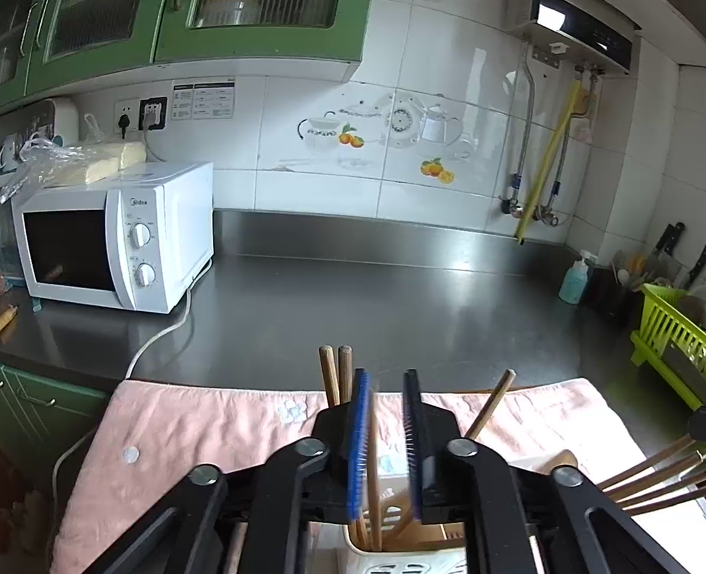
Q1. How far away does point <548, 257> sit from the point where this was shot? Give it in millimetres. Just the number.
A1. 1003

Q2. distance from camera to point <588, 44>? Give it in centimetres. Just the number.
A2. 55

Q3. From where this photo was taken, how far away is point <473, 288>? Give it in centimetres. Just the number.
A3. 89

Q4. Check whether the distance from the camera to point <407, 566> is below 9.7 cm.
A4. No.

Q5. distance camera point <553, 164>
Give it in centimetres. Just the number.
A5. 86

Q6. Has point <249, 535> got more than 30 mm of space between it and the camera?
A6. Yes.

